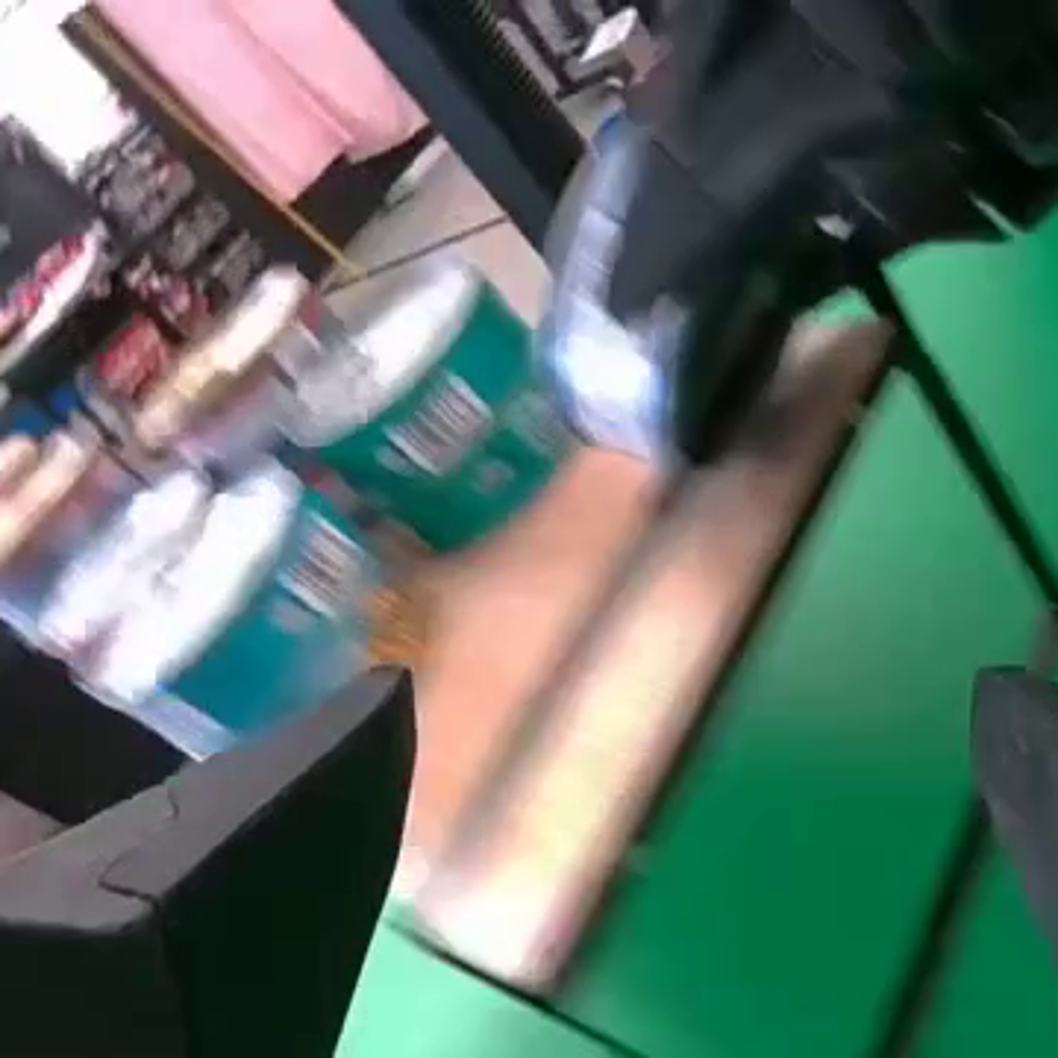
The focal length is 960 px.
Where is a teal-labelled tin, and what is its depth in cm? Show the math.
Location: (430, 424)
Opposite edges: (346, 480), (512, 314)
Size in the image = √((512 - 346)² + (480 - 314)²) = 235 px
Physical size ≈ 7.8 cm
Distance from the camera = focal length × physical size / size in the image = 960 × 7.8 / 235 = 31.9 cm
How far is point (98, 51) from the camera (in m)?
3.59
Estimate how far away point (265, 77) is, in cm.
388.3
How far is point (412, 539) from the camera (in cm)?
33.7
